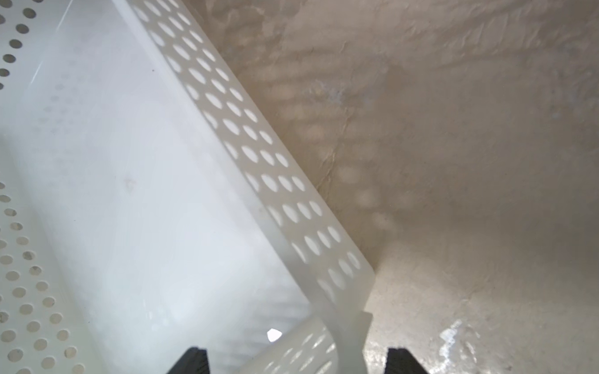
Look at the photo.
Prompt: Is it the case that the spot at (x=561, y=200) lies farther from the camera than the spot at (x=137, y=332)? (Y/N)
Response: N

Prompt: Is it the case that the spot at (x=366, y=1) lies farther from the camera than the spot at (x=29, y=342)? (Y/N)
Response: N

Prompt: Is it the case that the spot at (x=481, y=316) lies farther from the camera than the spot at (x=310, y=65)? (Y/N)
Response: N

